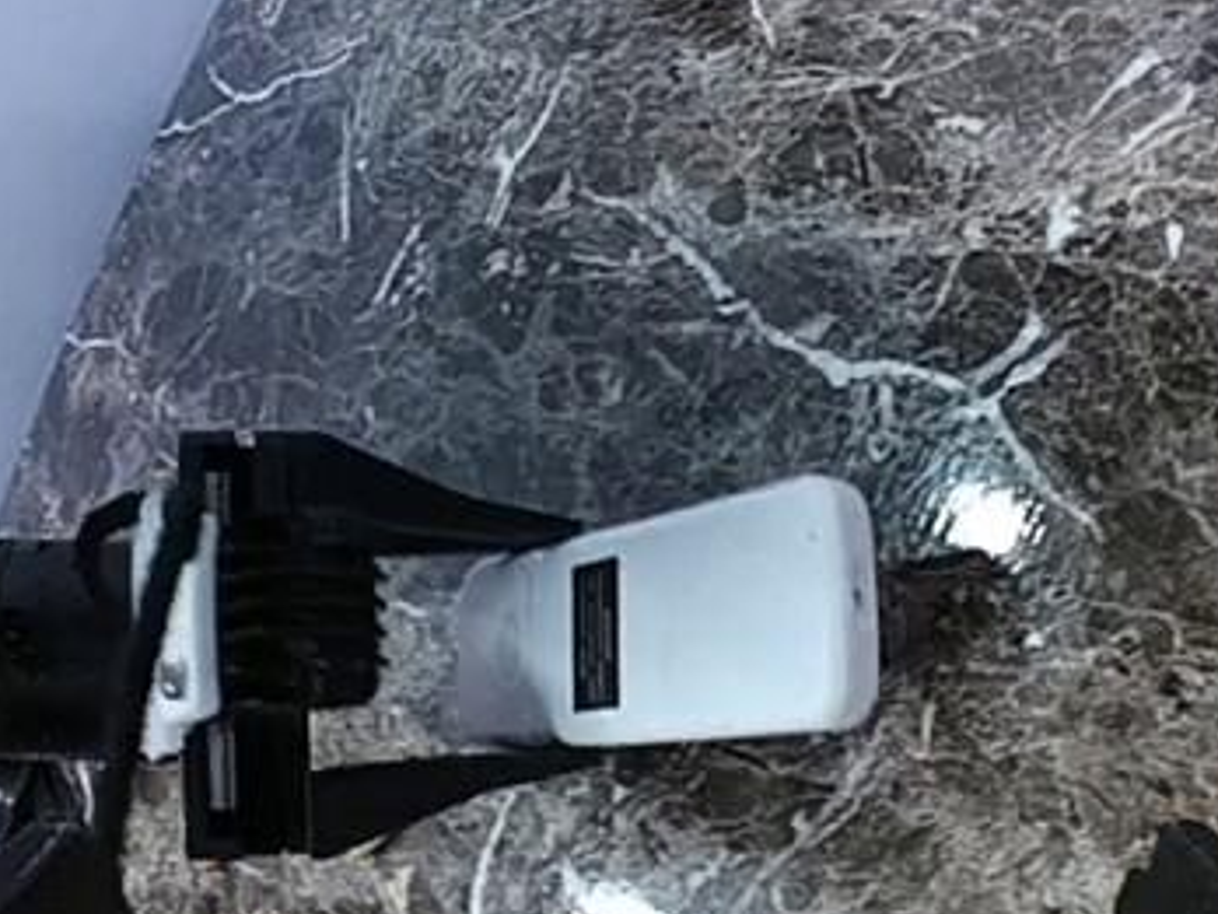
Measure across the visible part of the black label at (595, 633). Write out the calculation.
True size ~ 3.6 cm
Edges: (595, 562), (595, 709)
Apparent size = 709 - 562 = 147 px
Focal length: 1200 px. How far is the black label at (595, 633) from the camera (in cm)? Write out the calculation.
Distance from the camera = focal length * true size / apparent size = 1200 * 3.6 / 147 = 29.4 cm
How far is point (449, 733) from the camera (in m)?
0.364
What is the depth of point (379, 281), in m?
0.500
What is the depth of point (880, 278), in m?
0.313
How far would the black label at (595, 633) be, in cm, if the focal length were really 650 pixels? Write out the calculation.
Distance from the camera = focal length * true size / apparent size = 650 * 3.6 / 147 = 15.9 cm
